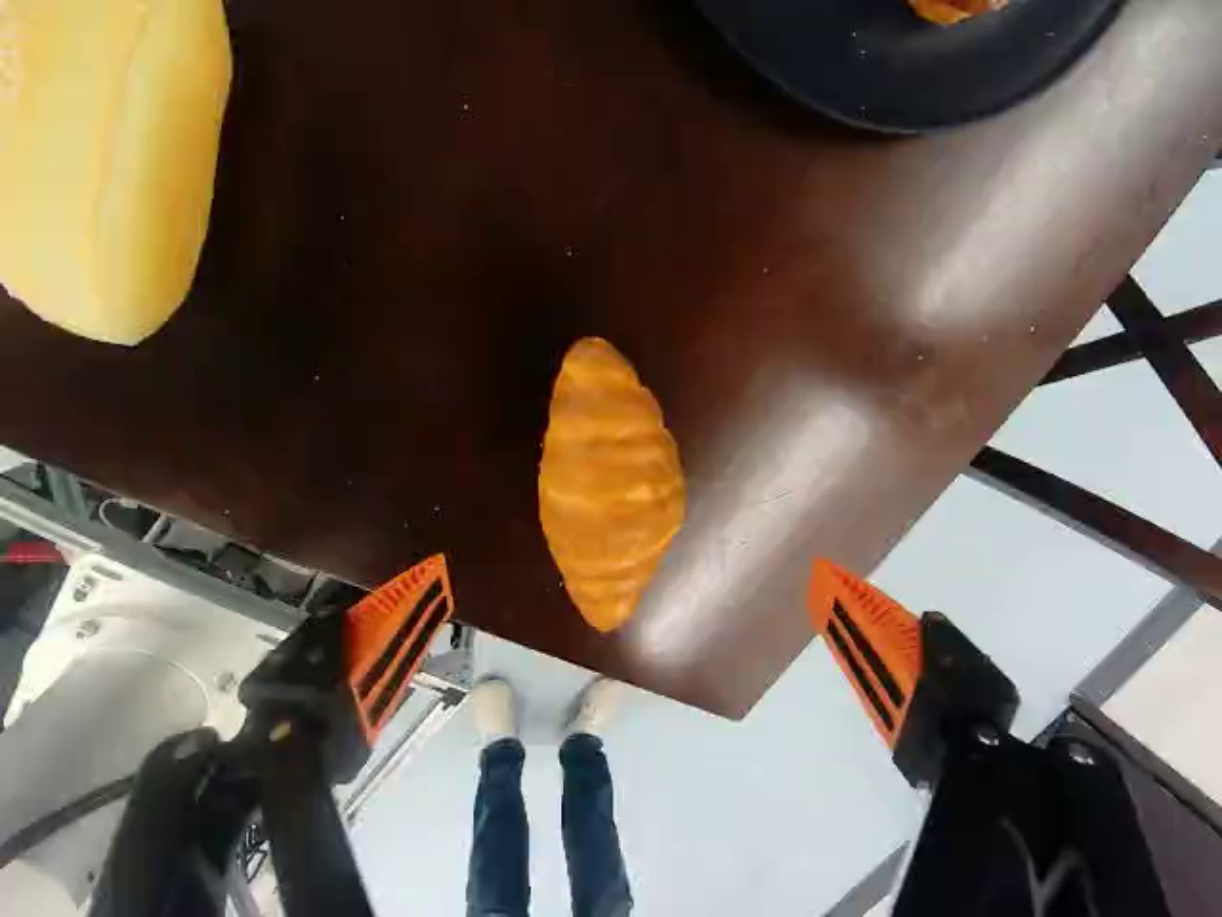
- For my lab report, what is the width of the croissant near (613, 495) (cm)? A rough figure will do. Number only.
= 6
